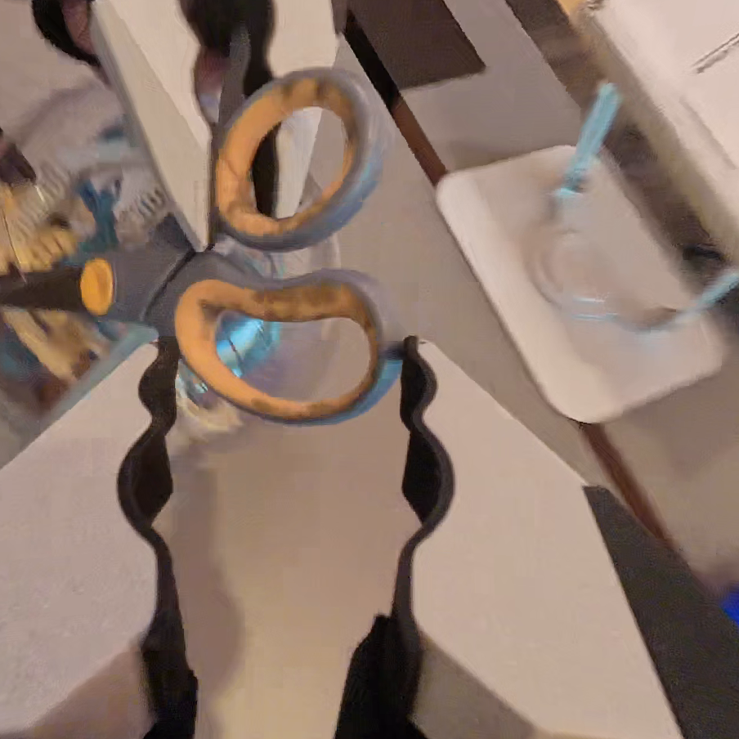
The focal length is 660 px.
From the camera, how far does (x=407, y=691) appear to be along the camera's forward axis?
7.5 centimetres

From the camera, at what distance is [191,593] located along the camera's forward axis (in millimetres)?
379

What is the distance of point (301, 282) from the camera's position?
0.519ft

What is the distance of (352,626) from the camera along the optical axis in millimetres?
399

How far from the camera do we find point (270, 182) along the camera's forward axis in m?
0.179
